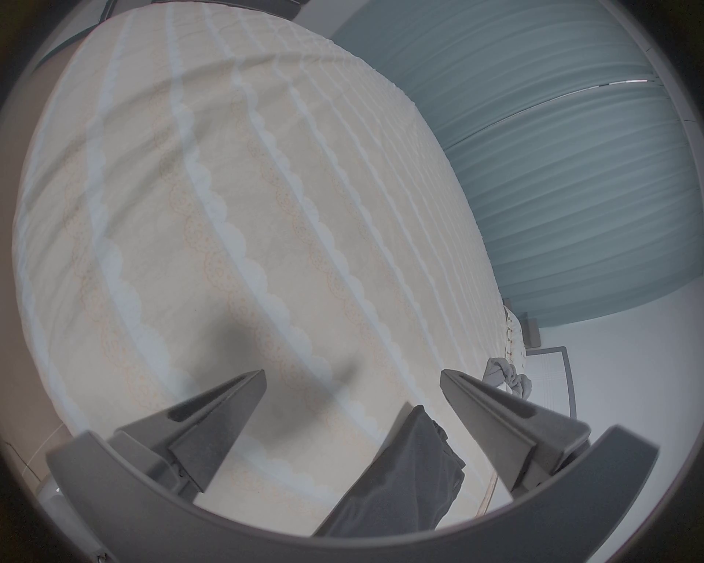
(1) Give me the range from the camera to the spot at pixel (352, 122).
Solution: 0.26 m
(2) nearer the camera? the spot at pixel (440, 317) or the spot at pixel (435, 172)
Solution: The spot at pixel (440, 317)
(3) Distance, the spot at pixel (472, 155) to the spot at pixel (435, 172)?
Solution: 0.92 m
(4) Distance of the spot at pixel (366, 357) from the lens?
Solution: 0.18 m
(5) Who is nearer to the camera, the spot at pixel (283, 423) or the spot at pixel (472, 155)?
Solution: The spot at pixel (283, 423)
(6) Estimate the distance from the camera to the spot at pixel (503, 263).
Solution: 1.28 m
